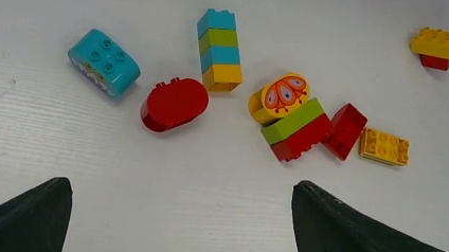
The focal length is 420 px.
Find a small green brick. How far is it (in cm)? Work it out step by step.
Location: (279, 131)
Endpoints: (265, 139), (320, 105)
Apparent size = √((320 - 265)² + (139 - 105)²) = 65 px
Physical size ≈ 7.0 cm
Depth = focal length × physical size / apparent size = 420 × 7.0 / 65 = 45.2 cm
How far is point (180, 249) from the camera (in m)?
0.396
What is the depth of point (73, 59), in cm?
38.1
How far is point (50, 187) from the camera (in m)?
0.131
